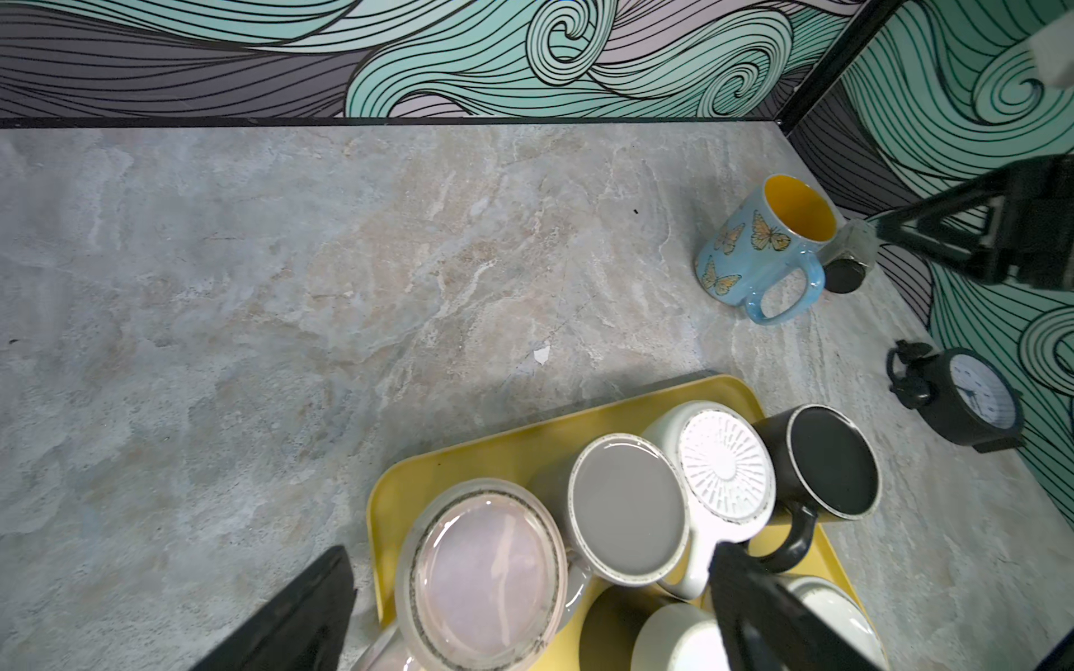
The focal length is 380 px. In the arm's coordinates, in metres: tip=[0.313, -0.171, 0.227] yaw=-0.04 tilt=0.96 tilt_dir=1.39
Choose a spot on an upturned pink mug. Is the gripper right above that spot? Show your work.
Upturned pink mug: at (482, 574)
Going straight down, the gripper lands at: (483, 561)
Gap right in the image: about 0.000 m
Gap up in the image: about -0.006 m
Image right, in the arm's axes = (cos(yaw), sin(yaw)) = (cos(-0.04), sin(-0.04)) = (0.999, -0.040)
Image up, in the arm's axes = (-sin(yaw), cos(yaw)) = (0.040, 0.999)
Move = gap right * image right + gap up * image up = 0.000 * (0.999, -0.040) + (-0.006) * (0.040, 0.999) = (0.000, -0.006) m
Target = tip + move = (0.313, -0.171) + (0.000, -0.006) = (0.313, -0.177) m
Length of the move = sqrt(0.000^2 + (-0.006)^2) = 0.006 m
Lined up (within 0.02 m)? 0.006 < 0.02, so yes
